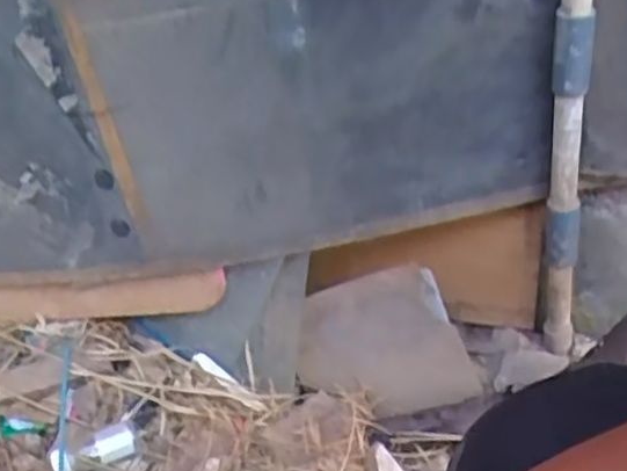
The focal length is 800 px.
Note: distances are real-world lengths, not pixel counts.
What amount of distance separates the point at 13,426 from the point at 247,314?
31.3 centimetres

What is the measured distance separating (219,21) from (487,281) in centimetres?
42.8

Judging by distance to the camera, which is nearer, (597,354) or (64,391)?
(597,354)

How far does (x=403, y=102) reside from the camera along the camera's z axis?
81.0 cm

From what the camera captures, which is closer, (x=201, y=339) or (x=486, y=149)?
(x=486, y=149)

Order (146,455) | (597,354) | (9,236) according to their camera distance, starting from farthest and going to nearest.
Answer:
(9,236) → (146,455) → (597,354)

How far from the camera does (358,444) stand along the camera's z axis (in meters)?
0.858

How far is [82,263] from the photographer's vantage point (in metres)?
1.003

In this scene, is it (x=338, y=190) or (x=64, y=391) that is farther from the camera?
(x=64, y=391)

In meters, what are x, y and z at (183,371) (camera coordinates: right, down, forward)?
(-0.161, 0.169, 0.994)

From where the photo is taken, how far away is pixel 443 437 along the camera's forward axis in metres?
0.863

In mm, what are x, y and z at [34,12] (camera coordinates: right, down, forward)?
(-305, -244, 875)

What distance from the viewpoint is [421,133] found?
844 millimetres

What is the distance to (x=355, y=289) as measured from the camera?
924 mm

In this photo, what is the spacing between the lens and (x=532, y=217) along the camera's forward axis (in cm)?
89.0

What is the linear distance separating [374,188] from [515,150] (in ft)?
0.507

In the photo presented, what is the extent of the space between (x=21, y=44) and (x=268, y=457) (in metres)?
0.542

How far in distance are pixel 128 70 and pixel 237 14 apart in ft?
0.480

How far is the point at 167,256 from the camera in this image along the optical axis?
3.174 ft

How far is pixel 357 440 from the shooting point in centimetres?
86.0

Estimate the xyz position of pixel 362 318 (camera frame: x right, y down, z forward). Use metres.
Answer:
(0.057, 0.096, 0.937)

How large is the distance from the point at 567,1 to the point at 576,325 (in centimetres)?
41.3

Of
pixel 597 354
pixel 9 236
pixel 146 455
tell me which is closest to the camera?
pixel 597 354
